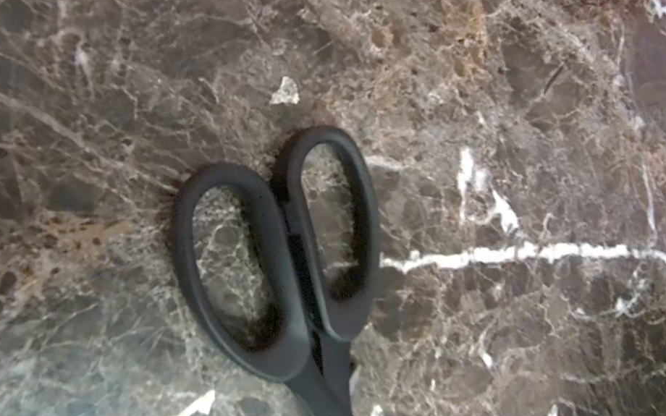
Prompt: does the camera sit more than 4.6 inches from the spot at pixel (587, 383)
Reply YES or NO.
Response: YES.

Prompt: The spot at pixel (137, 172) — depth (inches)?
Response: 5.0

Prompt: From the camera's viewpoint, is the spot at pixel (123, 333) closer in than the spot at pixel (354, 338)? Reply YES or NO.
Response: YES.

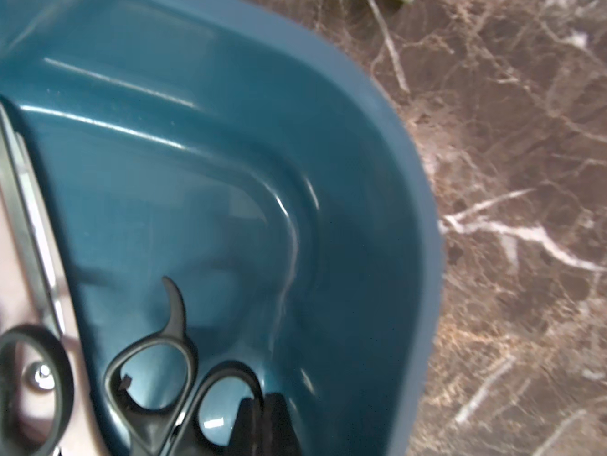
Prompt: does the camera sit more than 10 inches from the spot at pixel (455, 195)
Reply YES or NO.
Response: NO.

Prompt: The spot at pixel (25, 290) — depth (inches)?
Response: 3.5

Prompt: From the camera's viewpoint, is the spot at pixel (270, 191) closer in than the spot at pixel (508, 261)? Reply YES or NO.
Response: YES.

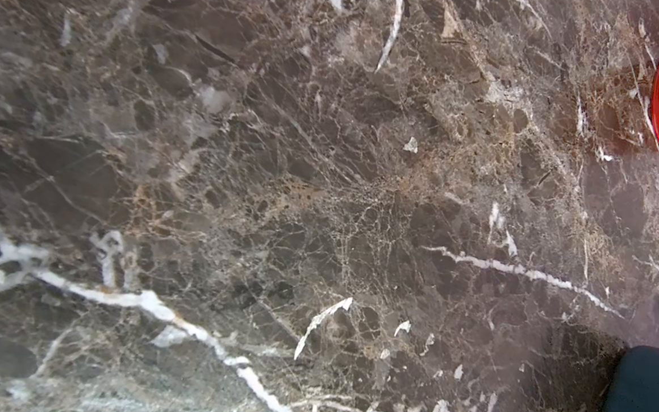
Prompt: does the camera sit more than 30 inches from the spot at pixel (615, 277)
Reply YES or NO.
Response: NO.

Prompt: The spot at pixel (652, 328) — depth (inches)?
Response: 14.8

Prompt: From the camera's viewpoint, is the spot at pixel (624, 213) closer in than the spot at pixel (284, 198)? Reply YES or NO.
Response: NO.

